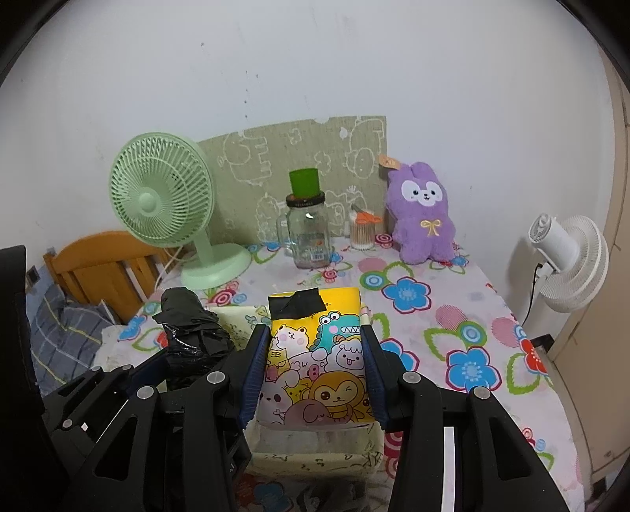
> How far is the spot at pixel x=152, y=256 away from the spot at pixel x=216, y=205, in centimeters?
29.0 cm
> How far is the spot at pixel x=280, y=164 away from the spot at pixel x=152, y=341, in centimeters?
44.7 cm
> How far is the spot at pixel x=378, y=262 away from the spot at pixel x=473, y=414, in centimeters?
42.8 cm
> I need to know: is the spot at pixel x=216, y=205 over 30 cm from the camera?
Yes
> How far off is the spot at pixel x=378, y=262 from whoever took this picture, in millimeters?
470 mm
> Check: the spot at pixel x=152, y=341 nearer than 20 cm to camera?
No
